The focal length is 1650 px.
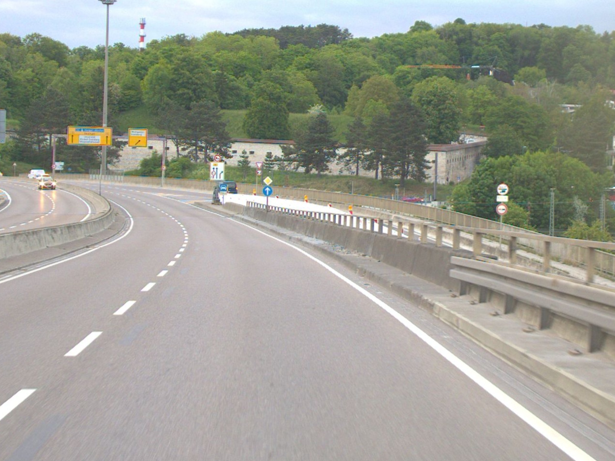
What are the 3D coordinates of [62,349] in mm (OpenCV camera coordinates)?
(-2560, 1232, 17238)

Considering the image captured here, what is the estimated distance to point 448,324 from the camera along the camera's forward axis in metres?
20.7

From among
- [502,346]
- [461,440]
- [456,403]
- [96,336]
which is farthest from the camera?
[96,336]

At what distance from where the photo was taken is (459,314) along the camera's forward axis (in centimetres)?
2103

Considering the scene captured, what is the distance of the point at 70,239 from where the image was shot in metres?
52.2

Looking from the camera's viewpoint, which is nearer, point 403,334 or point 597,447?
point 597,447

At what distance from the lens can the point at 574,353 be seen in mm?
15041

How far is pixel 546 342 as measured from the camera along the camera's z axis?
1628 cm

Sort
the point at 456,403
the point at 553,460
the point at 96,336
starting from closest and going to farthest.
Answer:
the point at 553,460 → the point at 456,403 → the point at 96,336

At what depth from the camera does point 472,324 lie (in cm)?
1977

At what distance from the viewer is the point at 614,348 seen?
48.2 feet

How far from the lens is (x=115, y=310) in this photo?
23.1 meters

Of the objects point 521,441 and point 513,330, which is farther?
point 513,330

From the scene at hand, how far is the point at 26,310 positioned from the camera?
2299 cm

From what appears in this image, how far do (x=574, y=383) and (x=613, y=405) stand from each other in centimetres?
157

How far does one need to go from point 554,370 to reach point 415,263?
19.7m

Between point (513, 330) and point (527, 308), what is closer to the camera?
point (513, 330)

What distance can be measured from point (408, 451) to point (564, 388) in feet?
11.6

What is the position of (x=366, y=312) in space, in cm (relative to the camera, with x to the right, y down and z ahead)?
(81, 113, 2291)

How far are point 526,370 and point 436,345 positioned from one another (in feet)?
8.26

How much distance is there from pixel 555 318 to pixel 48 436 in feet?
25.4

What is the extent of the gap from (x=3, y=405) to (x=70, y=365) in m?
3.14

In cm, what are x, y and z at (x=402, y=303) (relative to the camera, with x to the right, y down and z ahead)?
(144, 110, 2512)
